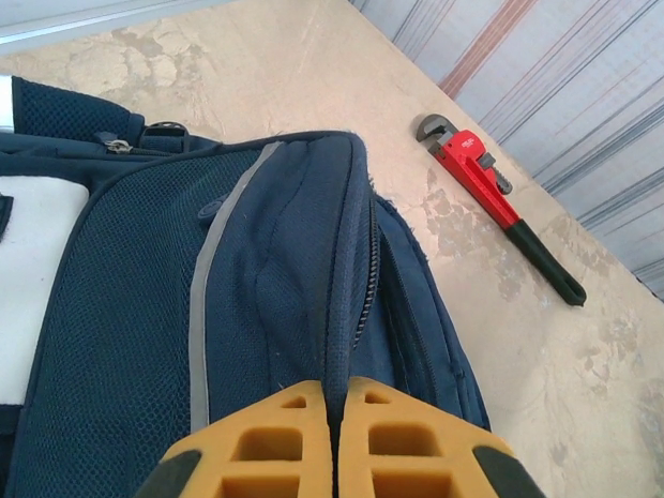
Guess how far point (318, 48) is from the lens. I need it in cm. About 52 centimetres
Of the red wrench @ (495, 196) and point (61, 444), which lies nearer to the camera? Point (61, 444)
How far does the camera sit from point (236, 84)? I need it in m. About 0.43 metres
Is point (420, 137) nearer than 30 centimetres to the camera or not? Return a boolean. False
